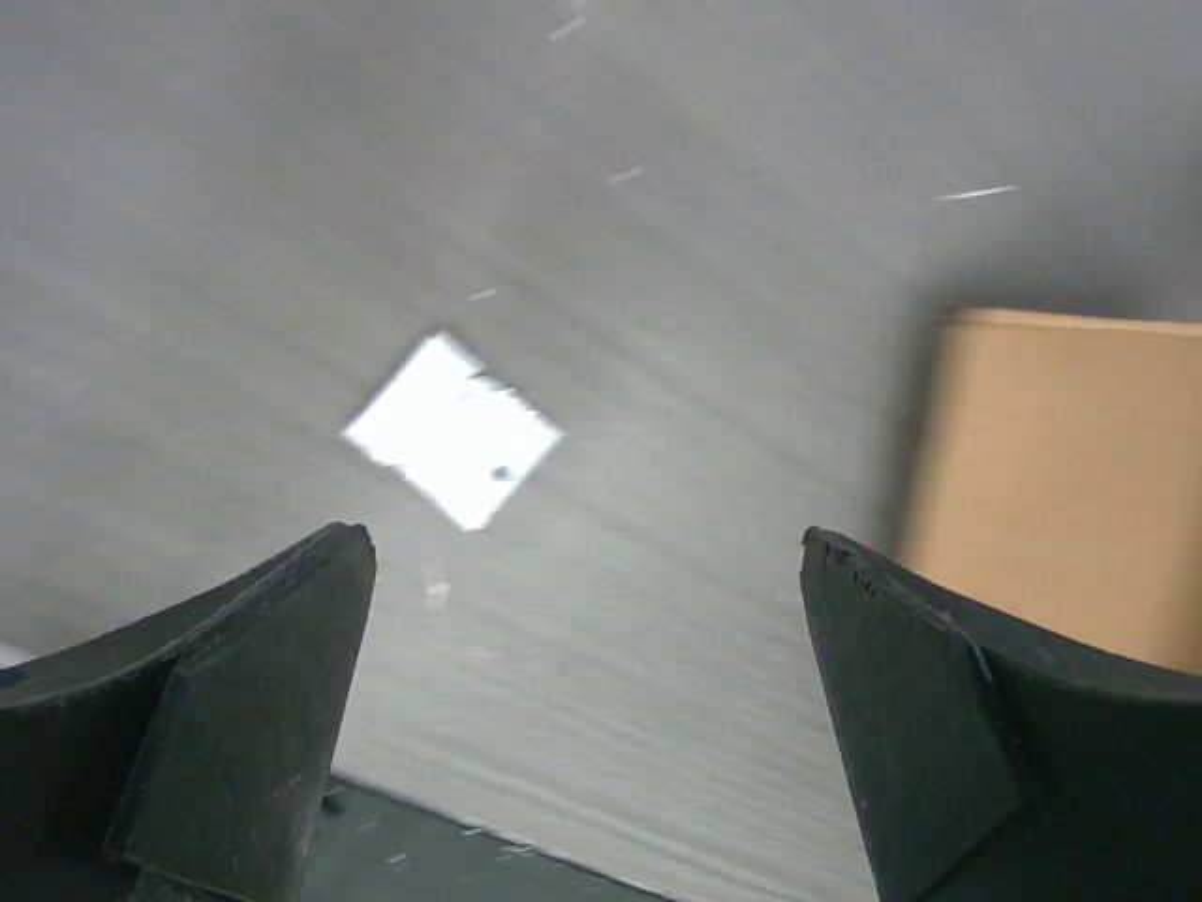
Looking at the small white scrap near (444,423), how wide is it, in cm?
Something like 6.8 centimeters.

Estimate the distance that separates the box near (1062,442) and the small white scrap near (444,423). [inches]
About 11.0 inches.

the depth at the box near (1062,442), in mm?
Looks like 338 millimeters.

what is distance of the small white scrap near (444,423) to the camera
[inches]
11.7 inches, roughly.

